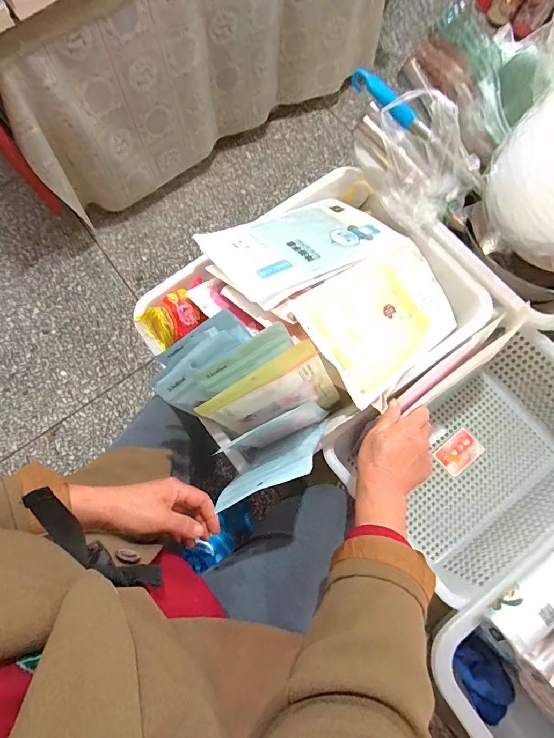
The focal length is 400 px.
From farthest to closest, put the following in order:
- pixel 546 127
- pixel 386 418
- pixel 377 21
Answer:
pixel 377 21, pixel 546 127, pixel 386 418

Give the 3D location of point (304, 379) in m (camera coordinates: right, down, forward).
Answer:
(0.029, 0.017, 0.458)

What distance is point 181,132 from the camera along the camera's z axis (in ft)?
4.040

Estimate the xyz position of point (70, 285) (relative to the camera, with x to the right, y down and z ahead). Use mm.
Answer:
(-662, -255, 1257)

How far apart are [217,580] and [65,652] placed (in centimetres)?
33.7

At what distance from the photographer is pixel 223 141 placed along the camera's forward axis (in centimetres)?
143.2

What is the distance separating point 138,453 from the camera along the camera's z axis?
0.577 meters

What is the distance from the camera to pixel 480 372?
2.352 feet

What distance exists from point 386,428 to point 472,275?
1.030 ft

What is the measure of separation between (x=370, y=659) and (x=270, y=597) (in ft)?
0.650

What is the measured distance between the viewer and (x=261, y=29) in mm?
1206

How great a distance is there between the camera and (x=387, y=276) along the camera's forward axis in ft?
2.002

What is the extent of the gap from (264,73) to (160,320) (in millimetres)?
1092

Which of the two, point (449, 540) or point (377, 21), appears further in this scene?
point (377, 21)

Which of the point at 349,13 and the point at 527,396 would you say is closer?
the point at 527,396

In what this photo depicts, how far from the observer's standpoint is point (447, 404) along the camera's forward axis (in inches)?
27.29

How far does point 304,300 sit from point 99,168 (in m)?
0.949

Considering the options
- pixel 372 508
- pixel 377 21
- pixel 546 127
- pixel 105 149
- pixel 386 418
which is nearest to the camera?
pixel 372 508

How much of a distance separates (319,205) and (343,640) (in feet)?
2.069

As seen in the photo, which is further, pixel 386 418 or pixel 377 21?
pixel 377 21

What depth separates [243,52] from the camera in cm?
121.9

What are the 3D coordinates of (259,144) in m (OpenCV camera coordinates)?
(-0.068, -0.766, 1.463)

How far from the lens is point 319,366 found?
1.548ft
